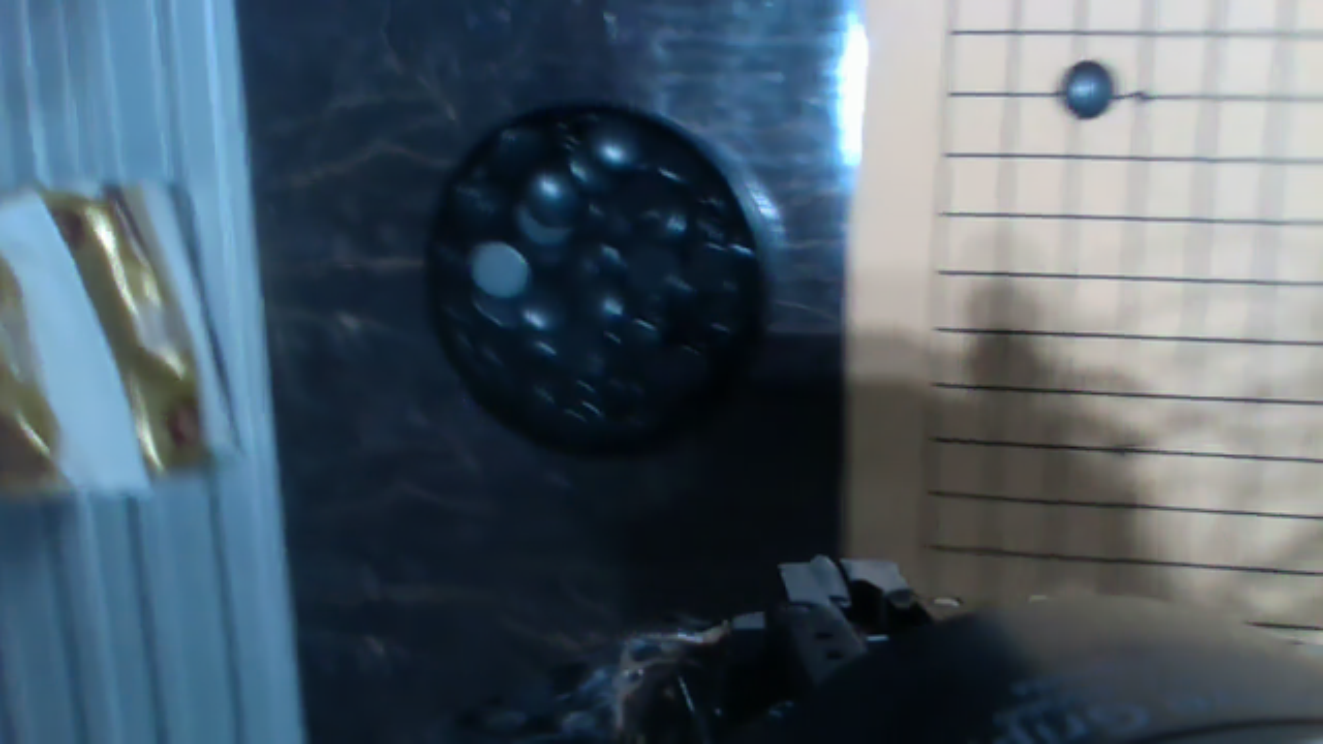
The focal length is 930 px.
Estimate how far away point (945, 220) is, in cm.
36.9
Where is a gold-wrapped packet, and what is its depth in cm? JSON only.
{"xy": [135, 302], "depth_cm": 38.4}
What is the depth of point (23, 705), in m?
0.47
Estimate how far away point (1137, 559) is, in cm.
37.7
